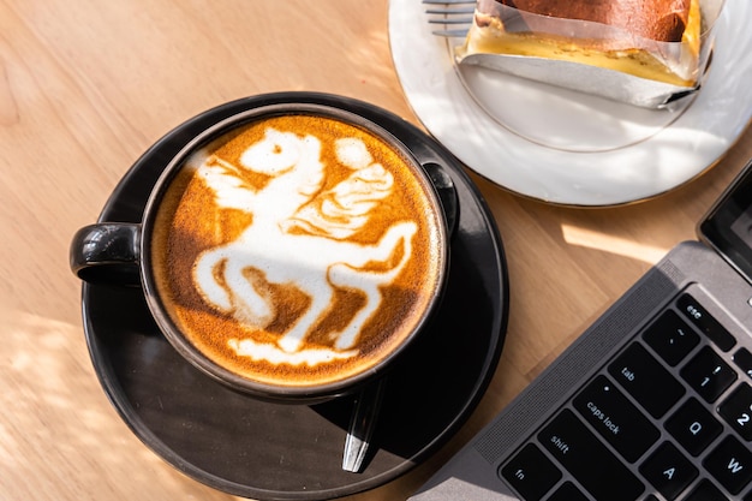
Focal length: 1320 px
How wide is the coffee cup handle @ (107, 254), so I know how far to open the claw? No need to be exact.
roughly 1 in

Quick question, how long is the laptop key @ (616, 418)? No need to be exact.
roughly 1 in

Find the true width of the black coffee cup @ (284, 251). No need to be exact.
roughly 5 in

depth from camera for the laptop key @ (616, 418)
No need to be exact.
roughly 18 in

